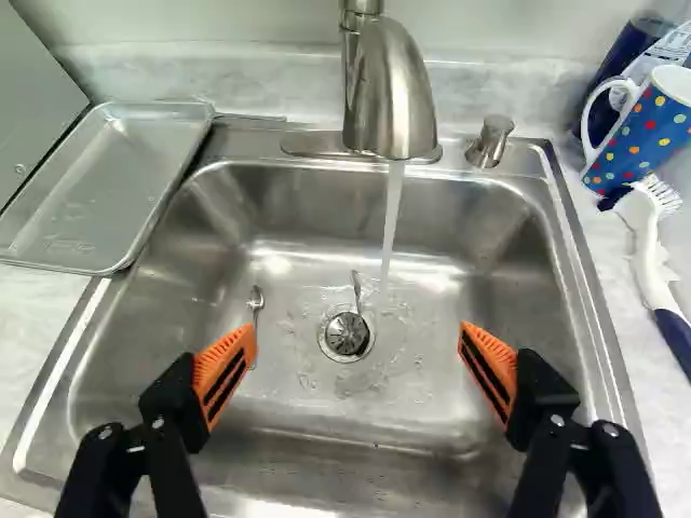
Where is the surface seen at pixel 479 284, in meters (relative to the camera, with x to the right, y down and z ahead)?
(0.237, 0.028, 0.492)

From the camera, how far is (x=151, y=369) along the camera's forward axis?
0.352 meters

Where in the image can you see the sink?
(578, 254)

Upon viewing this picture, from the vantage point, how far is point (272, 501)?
0.743 ft

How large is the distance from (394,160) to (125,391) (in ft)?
1.341

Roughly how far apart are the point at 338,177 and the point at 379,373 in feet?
1.151

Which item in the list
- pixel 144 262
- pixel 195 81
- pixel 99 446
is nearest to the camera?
pixel 99 446

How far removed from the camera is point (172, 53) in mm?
394

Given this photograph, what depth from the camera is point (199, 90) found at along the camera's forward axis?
0.435m

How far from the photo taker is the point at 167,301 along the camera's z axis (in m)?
0.377

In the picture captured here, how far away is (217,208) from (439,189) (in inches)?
14.89

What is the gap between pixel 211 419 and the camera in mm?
127

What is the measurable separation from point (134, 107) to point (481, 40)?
58.5cm

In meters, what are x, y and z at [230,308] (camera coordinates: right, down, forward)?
(-0.247, 0.075, 0.505)

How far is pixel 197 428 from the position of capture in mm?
116

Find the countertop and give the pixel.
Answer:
[605, 281]

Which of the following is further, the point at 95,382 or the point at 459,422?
the point at 459,422

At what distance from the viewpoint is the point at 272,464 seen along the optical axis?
372 mm

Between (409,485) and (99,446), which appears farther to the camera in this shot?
(409,485)
